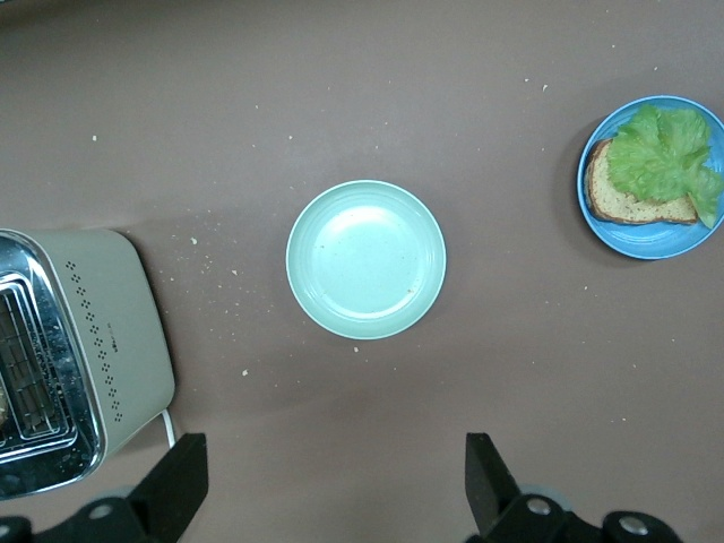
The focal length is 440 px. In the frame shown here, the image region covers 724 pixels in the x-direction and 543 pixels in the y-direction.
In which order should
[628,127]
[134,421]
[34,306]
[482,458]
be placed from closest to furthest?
[482,458], [34,306], [134,421], [628,127]

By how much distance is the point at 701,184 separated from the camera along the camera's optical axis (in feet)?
1.727

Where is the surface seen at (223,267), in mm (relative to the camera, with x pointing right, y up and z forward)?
(-182, 11, 563)

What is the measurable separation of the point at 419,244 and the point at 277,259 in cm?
18.1

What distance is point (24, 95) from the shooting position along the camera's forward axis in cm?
53.7

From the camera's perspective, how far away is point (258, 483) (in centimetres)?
59.6

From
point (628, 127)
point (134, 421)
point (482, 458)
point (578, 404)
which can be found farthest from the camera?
point (578, 404)

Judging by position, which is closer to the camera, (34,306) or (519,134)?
(34,306)

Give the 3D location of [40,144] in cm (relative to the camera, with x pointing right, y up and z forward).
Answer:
(-40.7, 16.5, 54.3)

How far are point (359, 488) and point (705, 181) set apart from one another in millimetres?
588

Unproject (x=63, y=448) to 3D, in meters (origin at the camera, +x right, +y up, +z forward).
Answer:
(-0.277, -0.158, 0.399)

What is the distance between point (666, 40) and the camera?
0.538 m

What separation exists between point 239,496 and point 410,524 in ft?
0.784

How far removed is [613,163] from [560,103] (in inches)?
3.91

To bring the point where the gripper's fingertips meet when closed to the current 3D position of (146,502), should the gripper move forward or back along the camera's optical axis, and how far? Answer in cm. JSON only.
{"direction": "back", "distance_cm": 5.1}

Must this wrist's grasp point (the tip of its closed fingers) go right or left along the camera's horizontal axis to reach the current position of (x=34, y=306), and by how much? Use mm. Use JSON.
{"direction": "left", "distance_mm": 282}

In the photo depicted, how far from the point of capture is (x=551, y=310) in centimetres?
57.3

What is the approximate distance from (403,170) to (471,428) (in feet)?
1.159

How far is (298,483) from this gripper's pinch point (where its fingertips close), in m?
0.492

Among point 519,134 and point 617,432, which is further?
point 617,432

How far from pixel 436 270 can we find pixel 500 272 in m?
0.088

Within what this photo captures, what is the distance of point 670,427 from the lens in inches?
23.27

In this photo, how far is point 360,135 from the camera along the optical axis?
54.6 centimetres

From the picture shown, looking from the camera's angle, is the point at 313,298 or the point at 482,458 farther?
the point at 313,298

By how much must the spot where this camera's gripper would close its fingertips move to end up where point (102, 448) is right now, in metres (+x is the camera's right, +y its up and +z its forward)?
(-0.237, -0.100, 0.244)

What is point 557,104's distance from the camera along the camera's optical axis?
0.545 metres

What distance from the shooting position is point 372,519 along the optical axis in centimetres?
60.3
